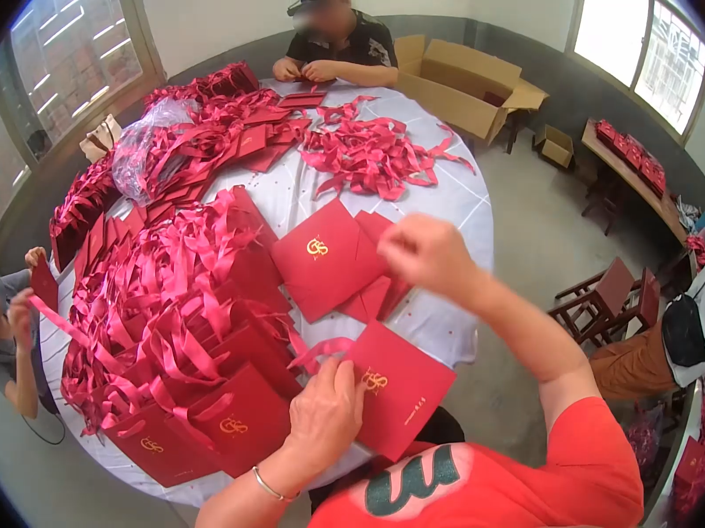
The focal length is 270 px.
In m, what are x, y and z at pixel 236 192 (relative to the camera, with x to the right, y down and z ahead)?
(-0.223, -0.137, 0.475)

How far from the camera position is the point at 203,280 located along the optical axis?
0.257 meters

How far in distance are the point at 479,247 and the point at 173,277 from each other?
0.484 metres

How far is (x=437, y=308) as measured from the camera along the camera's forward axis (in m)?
0.385

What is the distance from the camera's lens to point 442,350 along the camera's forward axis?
1.136ft

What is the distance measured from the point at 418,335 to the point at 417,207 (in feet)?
0.799

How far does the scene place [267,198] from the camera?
515 millimetres

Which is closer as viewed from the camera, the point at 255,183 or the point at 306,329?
the point at 306,329

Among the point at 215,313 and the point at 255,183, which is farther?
the point at 255,183

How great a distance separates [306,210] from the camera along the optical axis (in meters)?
0.494

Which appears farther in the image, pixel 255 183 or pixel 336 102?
pixel 336 102

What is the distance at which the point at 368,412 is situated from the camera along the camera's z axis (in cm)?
30.2

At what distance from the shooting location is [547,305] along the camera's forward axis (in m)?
1.997

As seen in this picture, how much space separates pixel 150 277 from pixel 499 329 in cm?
47.5

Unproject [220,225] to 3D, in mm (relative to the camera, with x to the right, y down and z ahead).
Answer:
(-194, -58, 363)

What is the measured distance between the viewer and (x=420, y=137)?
2.042 ft

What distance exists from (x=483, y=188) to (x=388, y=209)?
0.743 ft

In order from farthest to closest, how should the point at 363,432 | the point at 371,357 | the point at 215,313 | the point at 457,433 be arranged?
the point at 457,433, the point at 371,357, the point at 363,432, the point at 215,313

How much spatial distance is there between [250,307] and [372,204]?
30.2 cm

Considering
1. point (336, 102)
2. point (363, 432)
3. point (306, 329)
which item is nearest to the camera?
point (363, 432)

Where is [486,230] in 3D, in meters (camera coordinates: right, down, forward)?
(0.252, -0.065, 0.464)

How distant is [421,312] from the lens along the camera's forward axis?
1.260 ft

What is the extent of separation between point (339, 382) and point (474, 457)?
18.9 cm
